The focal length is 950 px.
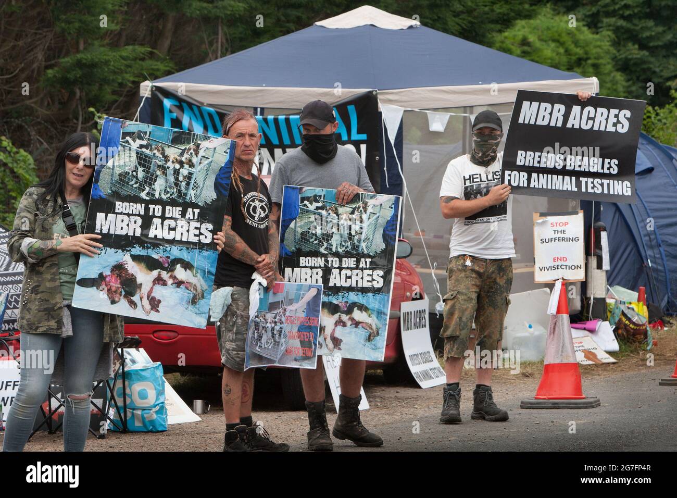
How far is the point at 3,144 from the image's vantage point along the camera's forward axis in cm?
1222

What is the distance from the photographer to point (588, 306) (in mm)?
11438

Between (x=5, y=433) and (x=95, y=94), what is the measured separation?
12618mm

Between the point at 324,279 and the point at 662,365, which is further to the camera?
the point at 662,365

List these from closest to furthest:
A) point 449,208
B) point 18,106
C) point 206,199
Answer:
point 206,199, point 449,208, point 18,106

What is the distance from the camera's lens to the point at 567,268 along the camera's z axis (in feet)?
31.1

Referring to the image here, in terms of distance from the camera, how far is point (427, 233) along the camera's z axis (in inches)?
438

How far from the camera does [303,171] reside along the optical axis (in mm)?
5625

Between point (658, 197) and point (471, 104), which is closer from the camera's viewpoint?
point (471, 104)

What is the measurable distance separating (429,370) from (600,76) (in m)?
19.8

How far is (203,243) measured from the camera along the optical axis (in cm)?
498

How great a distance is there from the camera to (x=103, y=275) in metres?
4.74

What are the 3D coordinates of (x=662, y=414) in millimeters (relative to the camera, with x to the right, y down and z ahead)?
(2359, 1203, 6902)

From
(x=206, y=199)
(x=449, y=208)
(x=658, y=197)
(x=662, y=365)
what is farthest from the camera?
(x=658, y=197)

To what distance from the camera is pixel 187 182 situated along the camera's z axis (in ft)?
16.4

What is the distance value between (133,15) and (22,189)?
7.31 m

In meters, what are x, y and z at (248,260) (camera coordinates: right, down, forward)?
(-0.50, 0.06, 5.21)

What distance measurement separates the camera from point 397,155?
10.9 metres

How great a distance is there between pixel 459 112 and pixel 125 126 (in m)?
6.73

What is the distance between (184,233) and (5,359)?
2.93 m

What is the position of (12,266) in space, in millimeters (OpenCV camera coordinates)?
(-2902, 155, 8438)

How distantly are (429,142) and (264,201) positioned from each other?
5999 mm

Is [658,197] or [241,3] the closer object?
[658,197]
